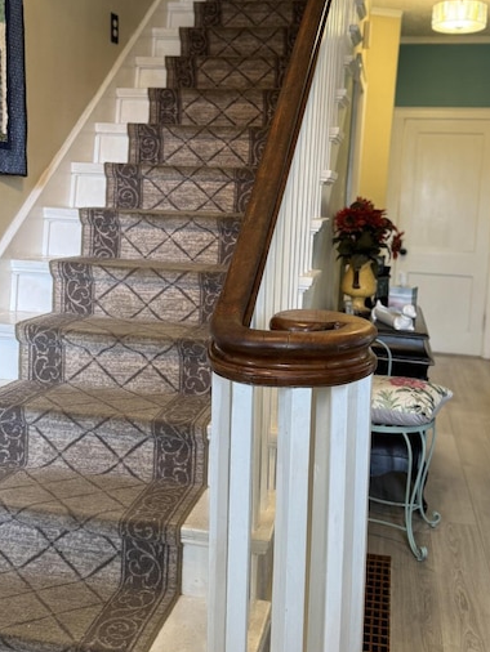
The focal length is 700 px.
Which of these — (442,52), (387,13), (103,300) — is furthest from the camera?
(442,52)

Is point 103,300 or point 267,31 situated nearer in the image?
point 103,300

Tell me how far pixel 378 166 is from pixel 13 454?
11.6 ft

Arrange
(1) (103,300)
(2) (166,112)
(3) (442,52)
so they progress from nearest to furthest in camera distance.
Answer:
(1) (103,300) → (2) (166,112) → (3) (442,52)

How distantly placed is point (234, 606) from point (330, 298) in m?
2.35

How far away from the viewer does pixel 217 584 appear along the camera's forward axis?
120cm

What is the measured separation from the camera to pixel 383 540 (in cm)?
280

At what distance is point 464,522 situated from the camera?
2.97 metres

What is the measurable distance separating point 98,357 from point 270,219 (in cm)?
99

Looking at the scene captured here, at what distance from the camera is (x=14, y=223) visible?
2.41 metres

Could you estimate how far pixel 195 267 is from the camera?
2.38 m

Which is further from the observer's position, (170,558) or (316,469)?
(170,558)

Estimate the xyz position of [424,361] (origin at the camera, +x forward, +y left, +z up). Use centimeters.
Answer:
(311, -78, -15)

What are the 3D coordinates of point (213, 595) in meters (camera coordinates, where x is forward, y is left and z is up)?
(1.21, 0.05, -0.44)

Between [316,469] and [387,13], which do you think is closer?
[316,469]

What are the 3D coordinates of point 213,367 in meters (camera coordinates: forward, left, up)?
(1.14, 0.05, -0.07)

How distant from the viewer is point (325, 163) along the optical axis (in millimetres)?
2391

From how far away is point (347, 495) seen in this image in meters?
1.20

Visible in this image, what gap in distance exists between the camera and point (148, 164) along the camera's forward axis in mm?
2772

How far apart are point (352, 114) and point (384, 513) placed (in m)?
2.18

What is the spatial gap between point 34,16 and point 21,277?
0.91 m

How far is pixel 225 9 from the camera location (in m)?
3.55

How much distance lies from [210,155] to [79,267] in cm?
79
